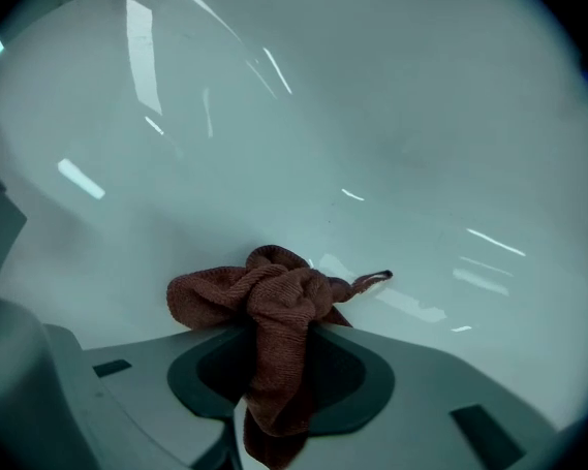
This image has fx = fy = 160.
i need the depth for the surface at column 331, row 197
13.7 centimetres
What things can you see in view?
A brown cloth, a glossy white basin-like surface, and gripper jaws.
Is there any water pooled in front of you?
No, none is visible.
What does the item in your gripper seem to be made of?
It seems to be made of soft, ribbed or towel-like fabric.
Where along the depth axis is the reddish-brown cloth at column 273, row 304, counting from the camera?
8.4 centimetres
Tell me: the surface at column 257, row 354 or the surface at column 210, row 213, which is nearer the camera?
The surface at column 257, row 354
